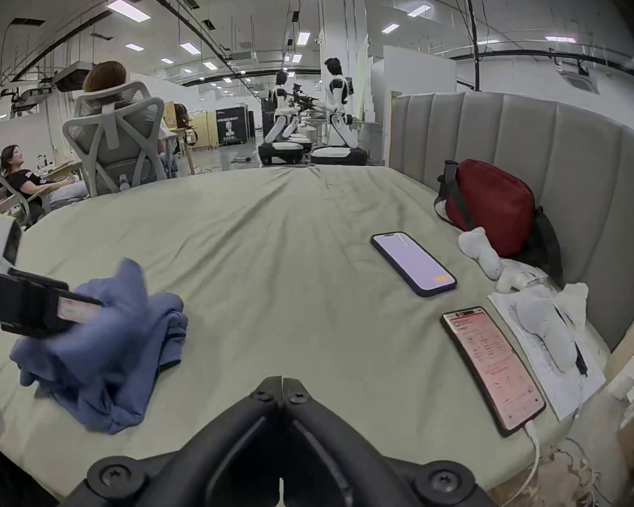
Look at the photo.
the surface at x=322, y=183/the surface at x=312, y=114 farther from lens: surface at x=312, y=114
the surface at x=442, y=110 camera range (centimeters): 64.1
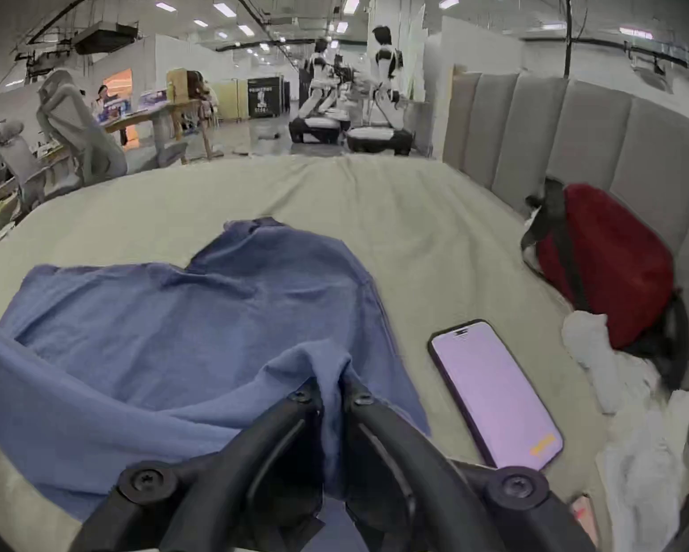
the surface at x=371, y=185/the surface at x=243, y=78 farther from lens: surface at x=243, y=78
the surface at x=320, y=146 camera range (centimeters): 311.0
